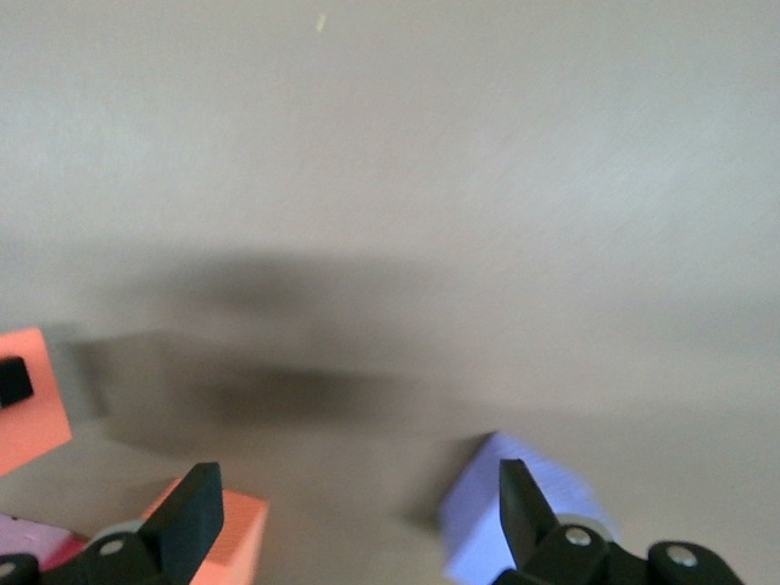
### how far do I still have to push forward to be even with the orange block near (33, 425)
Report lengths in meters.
0.059 meters

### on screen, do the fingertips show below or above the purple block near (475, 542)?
Above

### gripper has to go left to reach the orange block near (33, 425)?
Yes

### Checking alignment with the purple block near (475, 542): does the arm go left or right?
Right

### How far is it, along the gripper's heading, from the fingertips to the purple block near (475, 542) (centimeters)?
5.4 centimeters

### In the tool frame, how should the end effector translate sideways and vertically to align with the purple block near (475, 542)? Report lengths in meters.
Right 0.051 meters, down 0.067 meters

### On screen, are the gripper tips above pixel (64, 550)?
Yes

